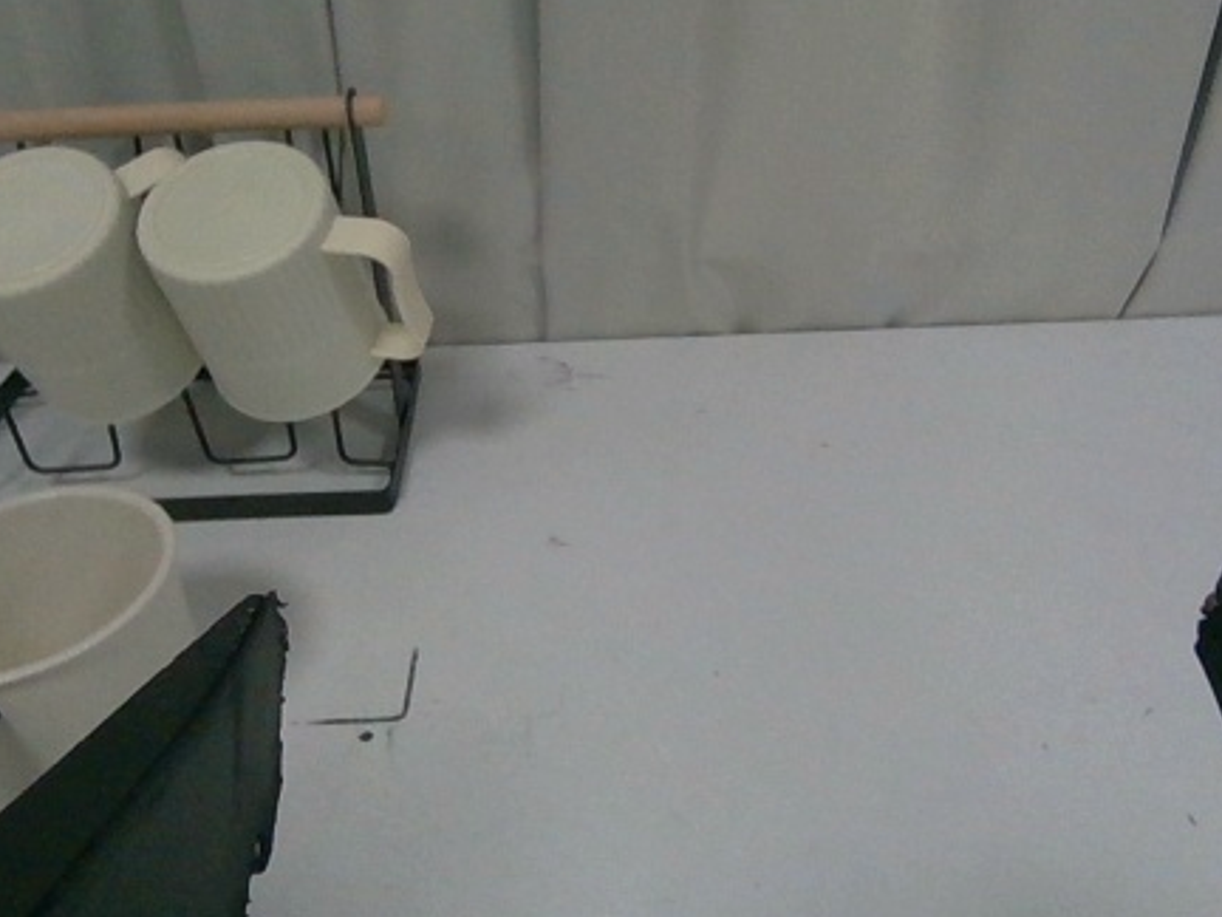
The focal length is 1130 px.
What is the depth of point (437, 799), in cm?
39.2
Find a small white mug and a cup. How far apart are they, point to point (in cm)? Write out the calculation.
Small white mug: at (35, 609), depth ~ 41.1 cm
Cup: at (250, 250), depth ~ 42.5 cm
Offset in the image plane ~ 15.3 cm
Depth offset = 42.5 - 41.1 = 1.4 cm
Straight-line distance = sqrt(offset in the image plane**2 + depth offset**2) = sqrt(15.3**2 + 1.4**2) = 15.4 cm
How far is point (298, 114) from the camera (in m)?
0.489
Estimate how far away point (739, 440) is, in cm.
57.0
